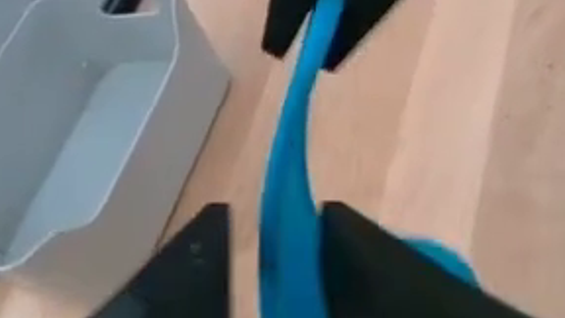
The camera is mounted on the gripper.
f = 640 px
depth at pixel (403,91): 13.7 inches
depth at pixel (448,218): 11.8 inches
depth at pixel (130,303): 2.7 inches
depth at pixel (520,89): 12.5 inches
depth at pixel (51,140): 17.4 inches
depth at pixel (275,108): 15.1 inches
